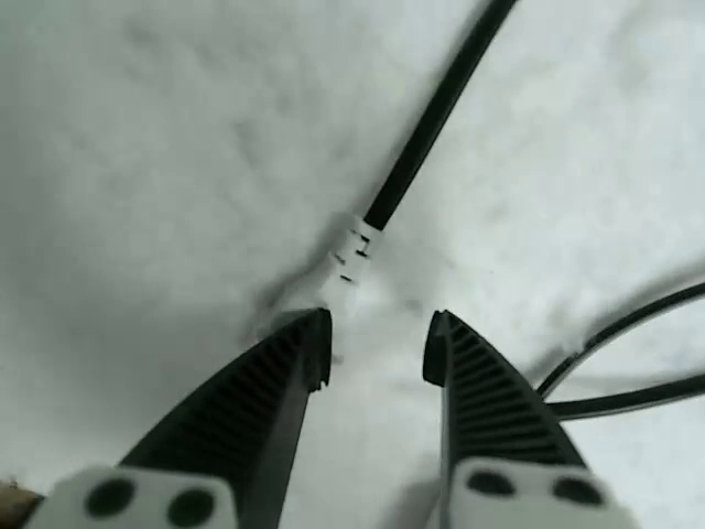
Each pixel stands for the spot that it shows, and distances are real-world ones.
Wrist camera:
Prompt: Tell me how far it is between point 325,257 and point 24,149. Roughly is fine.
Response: It comes to 7cm.

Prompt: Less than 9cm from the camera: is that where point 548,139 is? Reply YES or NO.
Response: NO

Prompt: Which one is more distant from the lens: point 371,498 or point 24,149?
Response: Point 371,498, I'd say.

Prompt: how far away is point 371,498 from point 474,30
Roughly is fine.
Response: That's roughly 14cm.

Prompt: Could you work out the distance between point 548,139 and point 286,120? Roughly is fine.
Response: Looks like 6cm.

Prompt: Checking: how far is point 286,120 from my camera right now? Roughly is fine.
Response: Estimated at 11cm.

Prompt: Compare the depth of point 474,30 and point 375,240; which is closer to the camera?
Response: Should be point 474,30.

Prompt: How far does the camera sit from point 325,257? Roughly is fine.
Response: I'd say 13cm.

